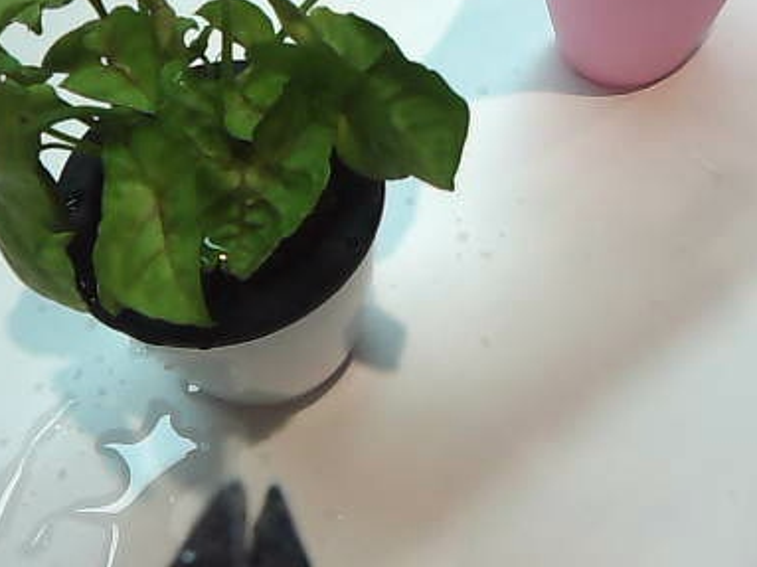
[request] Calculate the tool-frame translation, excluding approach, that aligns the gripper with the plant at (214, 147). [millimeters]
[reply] left by 30 mm / down by 49 mm
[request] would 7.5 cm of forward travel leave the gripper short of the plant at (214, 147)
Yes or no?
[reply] yes
